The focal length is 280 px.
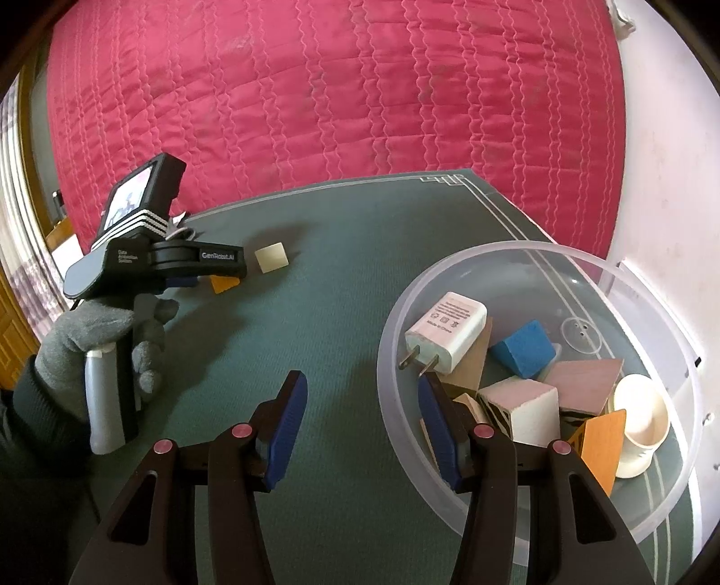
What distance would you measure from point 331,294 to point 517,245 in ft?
0.53

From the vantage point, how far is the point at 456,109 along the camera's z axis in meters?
0.42

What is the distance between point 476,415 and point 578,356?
10.0 centimetres

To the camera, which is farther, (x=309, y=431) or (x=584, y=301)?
(x=584, y=301)

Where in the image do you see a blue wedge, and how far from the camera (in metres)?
(522, 353), 0.136 metres

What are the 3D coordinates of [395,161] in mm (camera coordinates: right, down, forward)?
(68, -283, 495)

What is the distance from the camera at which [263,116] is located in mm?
432

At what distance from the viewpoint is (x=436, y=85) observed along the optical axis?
0.39 metres

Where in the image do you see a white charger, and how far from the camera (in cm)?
(450,331), 13.9 cm

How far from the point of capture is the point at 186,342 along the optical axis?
21.5 centimetres

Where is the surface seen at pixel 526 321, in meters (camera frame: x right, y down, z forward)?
(0.121, 0.012, 0.177)

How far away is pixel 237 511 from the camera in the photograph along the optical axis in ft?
0.15

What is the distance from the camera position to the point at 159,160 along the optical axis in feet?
0.48

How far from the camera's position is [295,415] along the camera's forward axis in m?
0.10

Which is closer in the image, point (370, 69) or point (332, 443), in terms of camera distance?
point (332, 443)

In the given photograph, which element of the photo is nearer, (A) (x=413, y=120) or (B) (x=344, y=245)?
(B) (x=344, y=245)

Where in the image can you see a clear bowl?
(450, 288)

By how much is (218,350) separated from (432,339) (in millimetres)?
167

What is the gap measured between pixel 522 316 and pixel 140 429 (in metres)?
0.30

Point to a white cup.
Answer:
(641, 419)

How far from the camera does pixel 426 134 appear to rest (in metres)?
0.46
